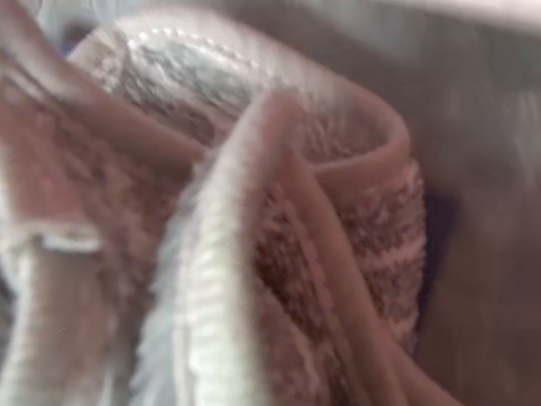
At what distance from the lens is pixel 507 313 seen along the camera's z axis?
99 millimetres

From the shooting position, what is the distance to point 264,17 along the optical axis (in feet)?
0.413

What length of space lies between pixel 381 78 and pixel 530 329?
0.056 meters

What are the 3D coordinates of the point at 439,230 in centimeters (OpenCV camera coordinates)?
(3.5, 0.5, 10.5)

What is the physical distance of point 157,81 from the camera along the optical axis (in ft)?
0.370

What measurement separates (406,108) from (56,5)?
119 mm

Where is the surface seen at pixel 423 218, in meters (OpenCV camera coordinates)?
(0.030, 0.003, 0.098)

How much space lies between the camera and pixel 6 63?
73mm

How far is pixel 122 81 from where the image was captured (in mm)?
113

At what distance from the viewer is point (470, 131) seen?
104mm

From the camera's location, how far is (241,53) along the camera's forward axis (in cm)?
10.7

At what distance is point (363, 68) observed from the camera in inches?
4.49

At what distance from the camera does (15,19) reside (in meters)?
0.073

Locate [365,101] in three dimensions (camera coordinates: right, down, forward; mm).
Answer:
(19, -20, 101)
